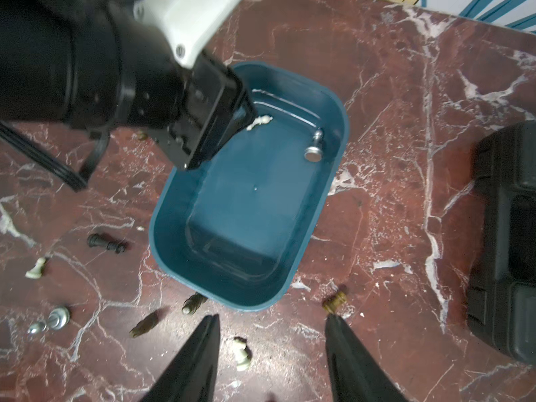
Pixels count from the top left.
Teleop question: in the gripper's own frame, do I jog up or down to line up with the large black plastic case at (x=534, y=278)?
It's down.
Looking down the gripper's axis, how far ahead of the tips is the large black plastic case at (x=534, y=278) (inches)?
4.6 in more.
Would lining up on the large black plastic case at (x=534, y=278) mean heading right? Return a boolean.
true
